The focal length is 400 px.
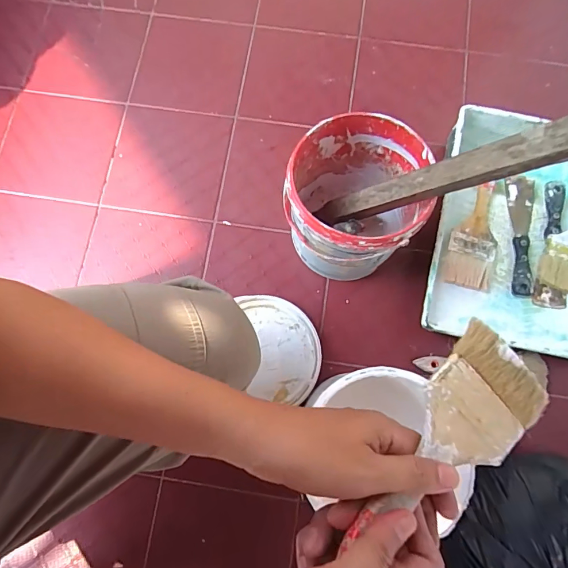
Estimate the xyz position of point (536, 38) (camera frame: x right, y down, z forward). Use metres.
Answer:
(0.485, -0.472, 0.767)

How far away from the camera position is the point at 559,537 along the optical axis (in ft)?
1.471

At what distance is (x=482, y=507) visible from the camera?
1.578 ft

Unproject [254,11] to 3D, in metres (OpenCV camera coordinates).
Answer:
(-0.056, -0.527, 0.771)

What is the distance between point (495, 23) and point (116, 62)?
0.735m

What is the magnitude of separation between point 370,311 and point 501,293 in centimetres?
21.0

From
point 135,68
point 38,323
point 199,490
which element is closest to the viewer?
point 38,323

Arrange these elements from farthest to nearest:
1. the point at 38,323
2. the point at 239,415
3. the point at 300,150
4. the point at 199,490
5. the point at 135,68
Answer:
the point at 135,68, the point at 199,490, the point at 300,150, the point at 38,323, the point at 239,415

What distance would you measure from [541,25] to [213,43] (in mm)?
637

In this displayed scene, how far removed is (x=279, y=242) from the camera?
2.189 ft

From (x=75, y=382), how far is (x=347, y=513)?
0.637 feet

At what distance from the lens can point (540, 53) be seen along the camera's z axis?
764mm

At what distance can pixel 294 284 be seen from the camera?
656mm

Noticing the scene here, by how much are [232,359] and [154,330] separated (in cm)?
7.7

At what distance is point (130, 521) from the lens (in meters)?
0.572

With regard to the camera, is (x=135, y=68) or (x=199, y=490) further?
(x=135, y=68)

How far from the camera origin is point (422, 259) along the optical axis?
2.045 feet

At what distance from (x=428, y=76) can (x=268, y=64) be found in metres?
0.297

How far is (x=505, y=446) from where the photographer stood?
27.8cm

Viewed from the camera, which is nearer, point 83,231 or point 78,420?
point 78,420

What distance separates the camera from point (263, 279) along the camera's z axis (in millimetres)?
658

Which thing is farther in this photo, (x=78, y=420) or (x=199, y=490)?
(x=199, y=490)

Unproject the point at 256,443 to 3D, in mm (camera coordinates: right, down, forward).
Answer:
(-17, 99, 247)
